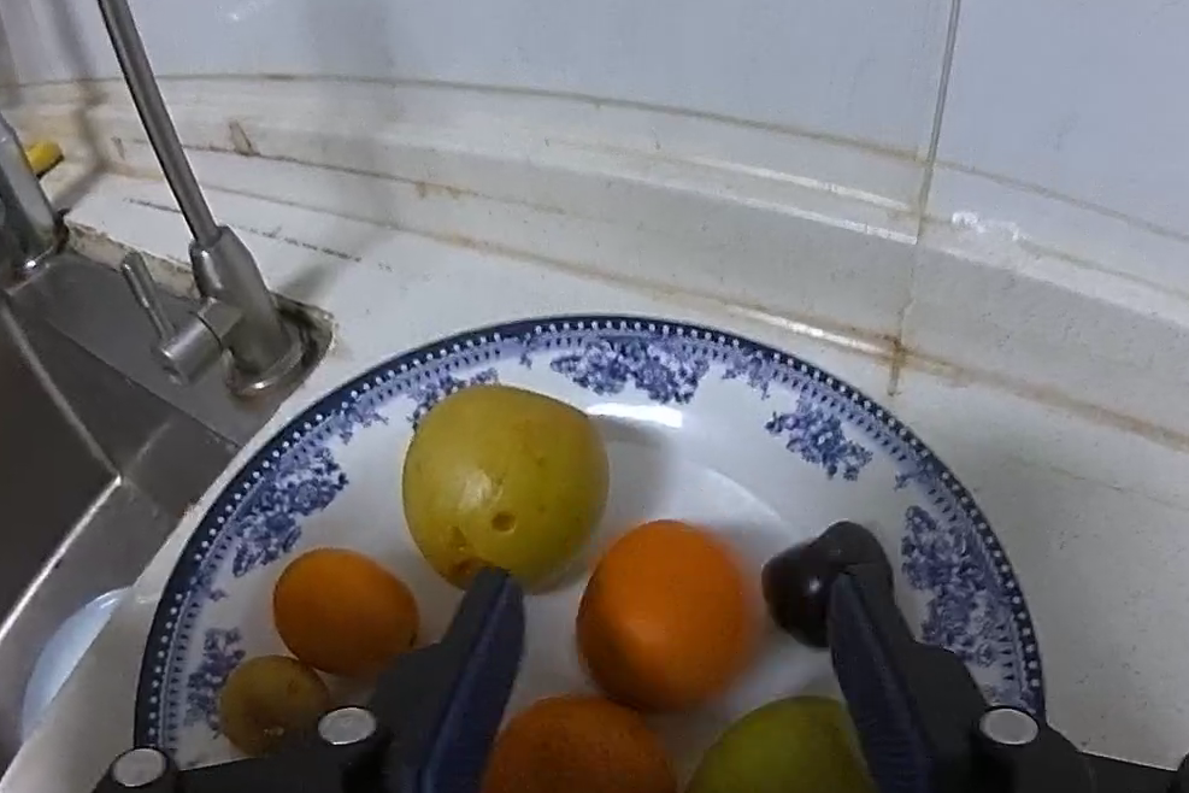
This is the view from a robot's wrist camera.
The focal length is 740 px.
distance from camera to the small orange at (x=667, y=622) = 5.3 inches
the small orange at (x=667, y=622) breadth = 1.4 inches
